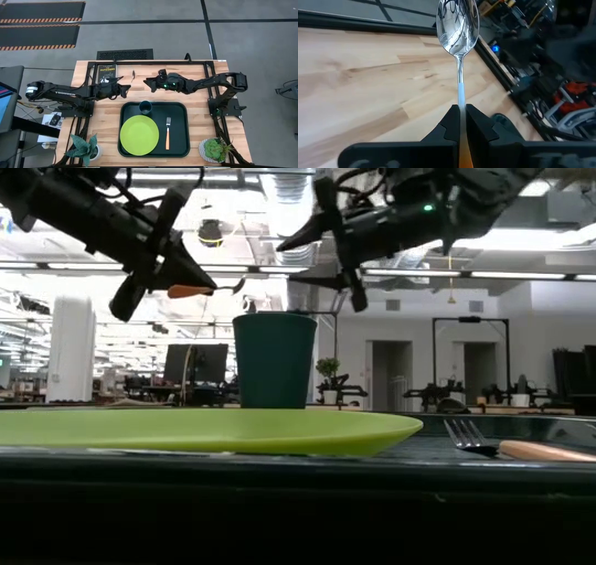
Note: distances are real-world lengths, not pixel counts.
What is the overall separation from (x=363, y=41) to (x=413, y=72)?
124 mm

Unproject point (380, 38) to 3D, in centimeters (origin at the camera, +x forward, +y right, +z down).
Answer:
(35.3, -16.0, -10.9)

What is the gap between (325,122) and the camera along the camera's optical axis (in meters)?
0.20

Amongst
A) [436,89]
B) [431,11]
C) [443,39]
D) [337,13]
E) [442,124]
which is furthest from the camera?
[431,11]

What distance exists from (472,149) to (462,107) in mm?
27

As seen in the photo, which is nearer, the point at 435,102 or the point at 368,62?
the point at 368,62

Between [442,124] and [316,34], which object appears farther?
[316,34]

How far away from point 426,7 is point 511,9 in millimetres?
2336

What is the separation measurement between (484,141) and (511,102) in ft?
1.96

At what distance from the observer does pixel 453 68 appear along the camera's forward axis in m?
0.48

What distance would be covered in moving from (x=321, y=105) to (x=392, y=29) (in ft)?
0.81

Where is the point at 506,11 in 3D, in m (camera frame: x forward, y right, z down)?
(3.935, 1.520, -1.953)

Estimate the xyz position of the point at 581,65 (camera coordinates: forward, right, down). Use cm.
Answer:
(16.1, 14.3, -2.2)

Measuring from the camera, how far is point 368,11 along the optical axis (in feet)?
5.47

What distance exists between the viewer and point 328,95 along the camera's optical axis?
0.728 ft

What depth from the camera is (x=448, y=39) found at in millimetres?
122

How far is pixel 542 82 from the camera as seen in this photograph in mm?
550

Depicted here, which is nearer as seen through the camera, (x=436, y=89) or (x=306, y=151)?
(x=306, y=151)

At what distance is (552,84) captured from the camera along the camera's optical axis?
1.741 ft

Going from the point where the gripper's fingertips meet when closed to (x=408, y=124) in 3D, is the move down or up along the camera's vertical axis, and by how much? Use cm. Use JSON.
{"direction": "down", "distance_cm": 5.2}

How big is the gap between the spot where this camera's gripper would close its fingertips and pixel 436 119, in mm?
223

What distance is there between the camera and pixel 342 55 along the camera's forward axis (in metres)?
0.27

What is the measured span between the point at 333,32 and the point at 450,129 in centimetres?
33.0

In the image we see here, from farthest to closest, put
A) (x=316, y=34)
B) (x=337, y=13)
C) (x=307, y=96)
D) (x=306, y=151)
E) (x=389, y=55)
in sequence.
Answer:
1. (x=337, y=13)
2. (x=389, y=55)
3. (x=316, y=34)
4. (x=307, y=96)
5. (x=306, y=151)

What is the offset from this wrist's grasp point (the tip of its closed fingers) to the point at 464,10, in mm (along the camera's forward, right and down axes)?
(12, 3, -80)

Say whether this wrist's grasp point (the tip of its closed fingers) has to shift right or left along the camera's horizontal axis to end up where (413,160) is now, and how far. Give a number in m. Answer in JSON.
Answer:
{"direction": "left", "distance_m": 0.019}

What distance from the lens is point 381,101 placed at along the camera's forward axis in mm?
269
